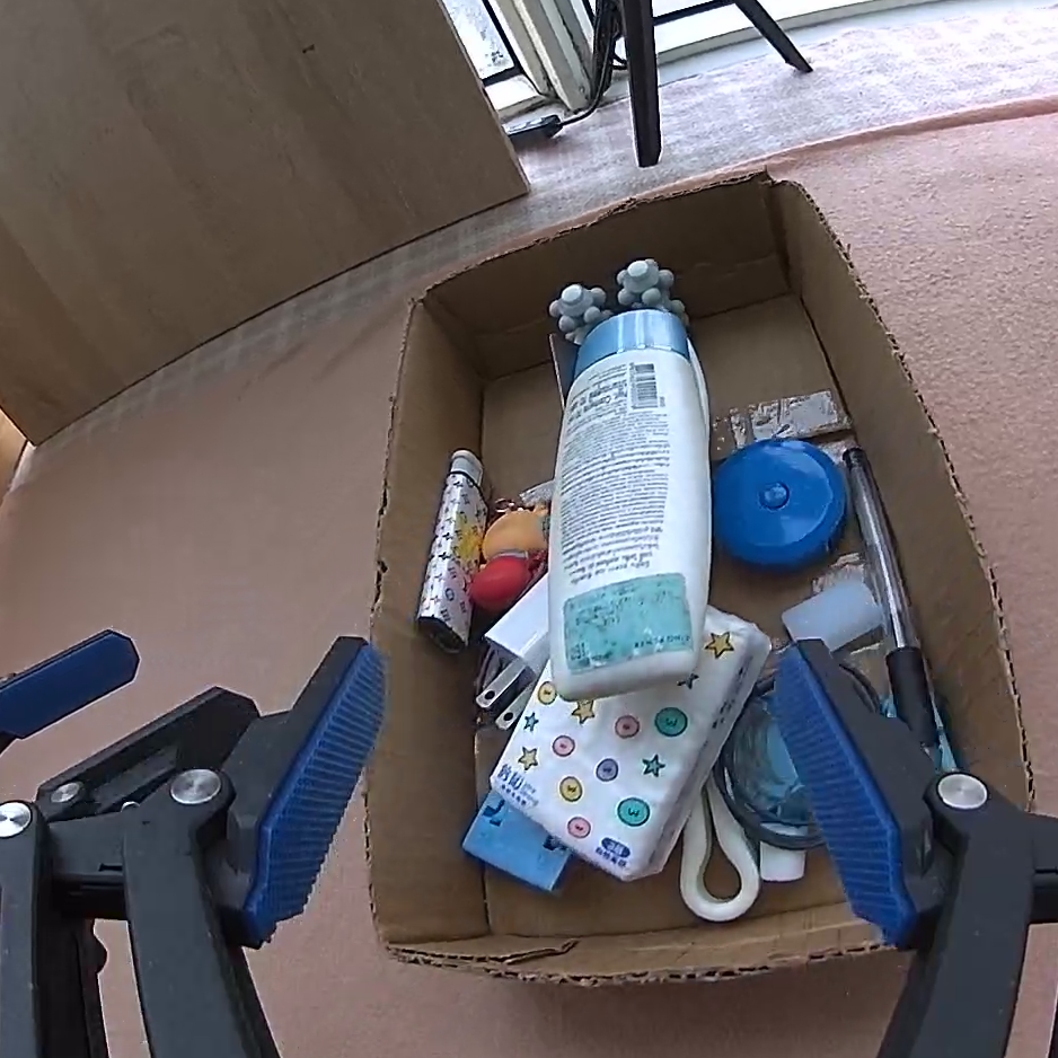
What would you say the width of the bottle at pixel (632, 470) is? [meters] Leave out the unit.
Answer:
0.043
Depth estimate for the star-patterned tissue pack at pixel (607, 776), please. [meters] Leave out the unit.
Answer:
0.166
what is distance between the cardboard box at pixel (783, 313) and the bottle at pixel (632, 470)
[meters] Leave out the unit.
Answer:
0.143
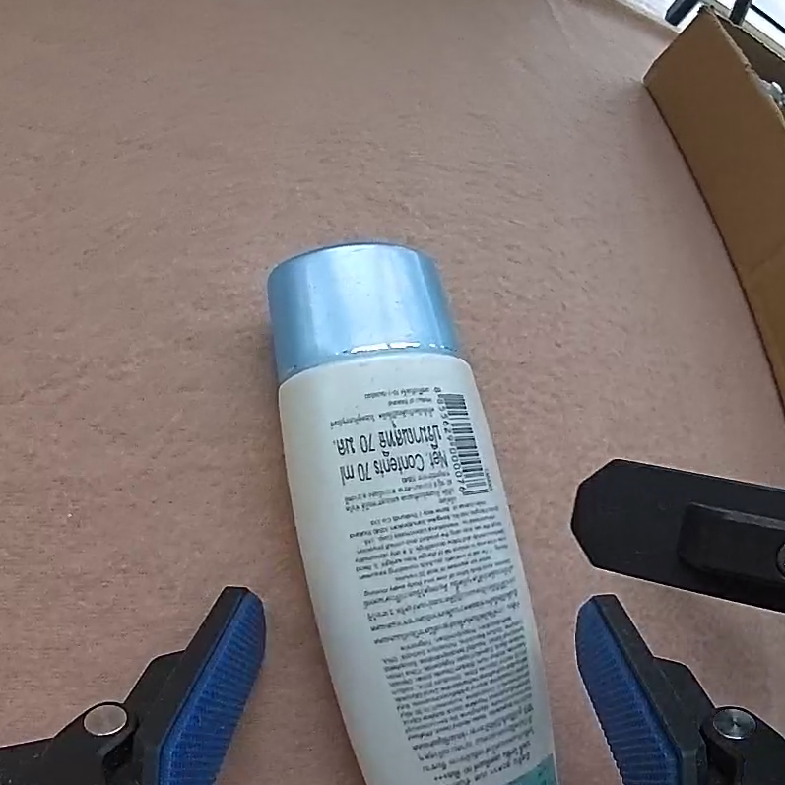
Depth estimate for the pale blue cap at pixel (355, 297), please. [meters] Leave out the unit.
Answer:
0.127
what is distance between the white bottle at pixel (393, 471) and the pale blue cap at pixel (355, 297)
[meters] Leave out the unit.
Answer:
0.039
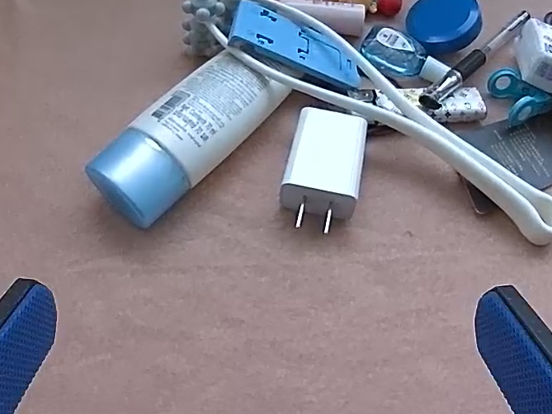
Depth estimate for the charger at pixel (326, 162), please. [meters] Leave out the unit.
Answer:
0.234
